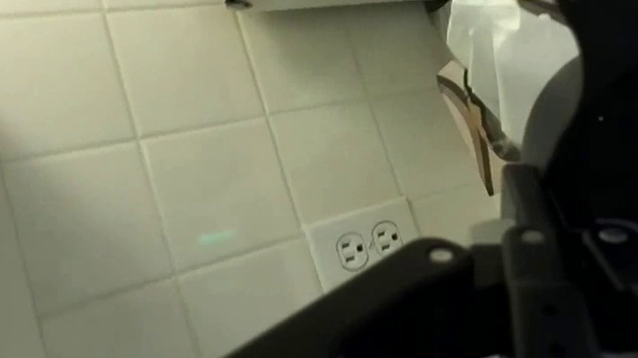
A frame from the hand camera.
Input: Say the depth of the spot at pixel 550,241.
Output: 12.0cm
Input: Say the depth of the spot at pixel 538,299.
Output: 9.7cm
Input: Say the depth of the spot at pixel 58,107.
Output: 56.7cm
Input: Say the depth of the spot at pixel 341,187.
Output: 64.5cm
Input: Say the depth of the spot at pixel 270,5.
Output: 61.0cm
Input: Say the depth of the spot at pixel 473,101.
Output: 51.0cm
